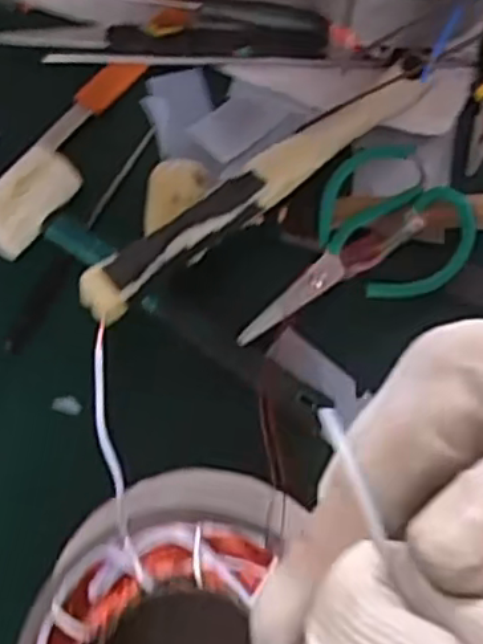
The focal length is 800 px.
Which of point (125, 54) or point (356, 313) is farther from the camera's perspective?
point (125, 54)

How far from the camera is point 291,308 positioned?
1.805 ft

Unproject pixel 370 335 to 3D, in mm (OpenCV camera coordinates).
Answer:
(89, 8, 567)

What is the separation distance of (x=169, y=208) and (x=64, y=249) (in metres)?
0.08

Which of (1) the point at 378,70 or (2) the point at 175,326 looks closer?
(2) the point at 175,326

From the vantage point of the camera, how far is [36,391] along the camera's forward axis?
0.58m

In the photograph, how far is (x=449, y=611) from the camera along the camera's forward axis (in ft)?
0.62

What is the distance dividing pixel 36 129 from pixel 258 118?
0.18 metres

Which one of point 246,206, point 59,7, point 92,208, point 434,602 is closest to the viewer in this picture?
point 434,602

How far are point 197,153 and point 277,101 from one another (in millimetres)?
78

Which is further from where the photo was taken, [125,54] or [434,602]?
[125,54]

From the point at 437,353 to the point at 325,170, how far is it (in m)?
0.36

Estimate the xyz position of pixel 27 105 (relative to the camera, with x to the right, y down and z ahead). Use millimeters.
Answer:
(-174, -175, 627)

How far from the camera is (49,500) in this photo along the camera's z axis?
0.59 metres

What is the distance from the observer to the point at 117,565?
36.1 centimetres

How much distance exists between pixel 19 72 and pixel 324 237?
282mm

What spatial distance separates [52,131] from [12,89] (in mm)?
50

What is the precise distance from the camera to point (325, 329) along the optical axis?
56.7cm

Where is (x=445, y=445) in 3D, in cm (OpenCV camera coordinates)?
(5.4, 3.2, 22.4)

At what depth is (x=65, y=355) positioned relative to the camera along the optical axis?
58.4 centimetres

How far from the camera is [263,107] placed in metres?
0.62

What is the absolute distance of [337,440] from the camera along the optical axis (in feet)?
0.73

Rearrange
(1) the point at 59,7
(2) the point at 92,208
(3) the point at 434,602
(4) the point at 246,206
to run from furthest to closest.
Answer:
(1) the point at 59,7
(2) the point at 92,208
(4) the point at 246,206
(3) the point at 434,602
